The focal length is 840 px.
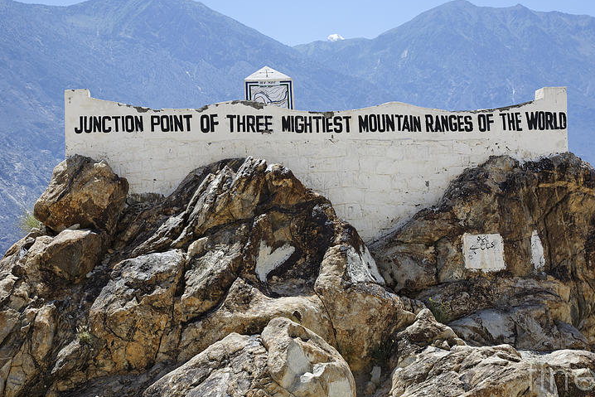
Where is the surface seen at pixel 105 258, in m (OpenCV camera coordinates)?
(-4.87, 1.52, 21.32)

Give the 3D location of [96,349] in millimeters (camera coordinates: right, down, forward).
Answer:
(-4620, 3468, 19307)

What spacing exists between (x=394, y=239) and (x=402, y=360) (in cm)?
467

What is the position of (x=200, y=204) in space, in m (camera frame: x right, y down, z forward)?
(-2.50, 0.15, 21.69)

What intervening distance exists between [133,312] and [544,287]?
11519mm

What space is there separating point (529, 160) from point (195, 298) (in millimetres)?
11344

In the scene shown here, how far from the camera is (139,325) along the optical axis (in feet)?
64.0

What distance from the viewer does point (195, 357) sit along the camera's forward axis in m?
18.4

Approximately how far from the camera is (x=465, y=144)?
24711mm

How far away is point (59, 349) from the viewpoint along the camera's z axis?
19394 mm

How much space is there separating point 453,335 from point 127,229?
28.9 feet

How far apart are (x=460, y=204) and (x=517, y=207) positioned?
5.95 ft

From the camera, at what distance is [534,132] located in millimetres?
25202

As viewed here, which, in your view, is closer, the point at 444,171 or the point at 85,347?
the point at 85,347

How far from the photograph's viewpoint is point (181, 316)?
19723 mm

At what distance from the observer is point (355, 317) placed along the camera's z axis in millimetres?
20349

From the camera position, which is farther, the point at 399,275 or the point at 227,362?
the point at 399,275

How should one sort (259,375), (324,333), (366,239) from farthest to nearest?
(366,239), (324,333), (259,375)

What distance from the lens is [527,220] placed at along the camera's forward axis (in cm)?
2421

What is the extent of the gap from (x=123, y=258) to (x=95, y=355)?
2.76 meters

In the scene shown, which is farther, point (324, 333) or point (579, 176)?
point (579, 176)

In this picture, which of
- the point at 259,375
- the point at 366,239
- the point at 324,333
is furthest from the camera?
the point at 366,239

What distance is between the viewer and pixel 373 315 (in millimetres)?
20470
